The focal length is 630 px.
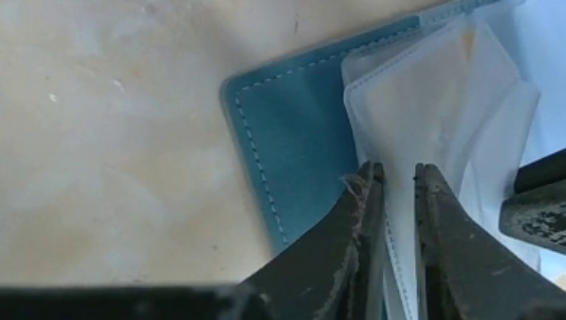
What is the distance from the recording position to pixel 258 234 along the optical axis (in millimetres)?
169

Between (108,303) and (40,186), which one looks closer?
(108,303)

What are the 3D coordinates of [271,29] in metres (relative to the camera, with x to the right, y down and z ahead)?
(-0.002, -0.033, 0.159)

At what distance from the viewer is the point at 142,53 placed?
5.81 inches

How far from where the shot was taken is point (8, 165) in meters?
0.14

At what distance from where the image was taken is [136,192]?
15.4 cm

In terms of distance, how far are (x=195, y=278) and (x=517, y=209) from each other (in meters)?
0.08

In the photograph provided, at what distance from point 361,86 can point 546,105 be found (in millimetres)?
77

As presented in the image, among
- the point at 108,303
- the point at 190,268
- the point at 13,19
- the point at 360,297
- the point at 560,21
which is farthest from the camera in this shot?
the point at 560,21

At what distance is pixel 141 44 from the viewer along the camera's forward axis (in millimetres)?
147

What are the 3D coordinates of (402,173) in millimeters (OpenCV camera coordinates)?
(31, 3, 160)

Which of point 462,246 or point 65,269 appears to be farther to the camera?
point 65,269

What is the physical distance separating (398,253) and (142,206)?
0.07 m

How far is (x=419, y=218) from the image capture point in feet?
0.42

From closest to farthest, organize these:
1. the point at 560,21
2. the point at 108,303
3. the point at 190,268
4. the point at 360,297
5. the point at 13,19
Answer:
the point at 108,303 → the point at 360,297 → the point at 13,19 → the point at 190,268 → the point at 560,21

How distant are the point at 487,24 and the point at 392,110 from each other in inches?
1.82

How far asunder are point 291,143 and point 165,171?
0.03m

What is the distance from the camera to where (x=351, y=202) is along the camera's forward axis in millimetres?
121

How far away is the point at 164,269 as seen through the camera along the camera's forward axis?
16.0 cm

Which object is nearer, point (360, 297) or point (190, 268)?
point (360, 297)

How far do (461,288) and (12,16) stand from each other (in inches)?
4.14

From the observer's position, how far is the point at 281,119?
0.537ft

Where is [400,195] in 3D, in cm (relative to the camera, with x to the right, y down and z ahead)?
(3.0, 0.9, 16.0)
